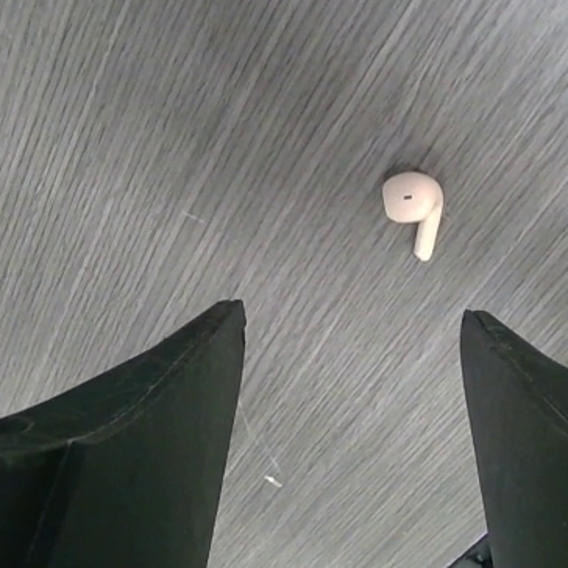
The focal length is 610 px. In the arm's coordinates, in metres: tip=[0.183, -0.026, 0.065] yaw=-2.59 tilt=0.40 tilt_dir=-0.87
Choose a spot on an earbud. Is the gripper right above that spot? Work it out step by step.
Earbud: pixel (412, 195)
Going straight down, the gripper lands at: (363, 224)
Offset right in the picture ~ 0.015 m
Offset up in the picture ~ 0.015 m
Picture right, in the arm's axes = (cos(yaw), sin(yaw)) = (cos(-2.59), sin(-2.59)) = (-0.852, -0.524)
Picture up, in the arm's axes = (-sin(yaw), cos(yaw)) = (0.524, -0.852)
Move = offset right * picture right + offset up * picture up = 0.015 * (-0.852, -0.524) + 0.015 * (0.524, -0.852) = (-0.005, -0.021) m
Target = tip + move = (0.183, -0.026) + (-0.005, -0.021) = (0.178, -0.047) m
Length of the move = sqrt((-0.005)**2 + (-0.021)**2) = 0.022 m
Lined up (within 0.02 m)? 0.022 >= 0.02, so no
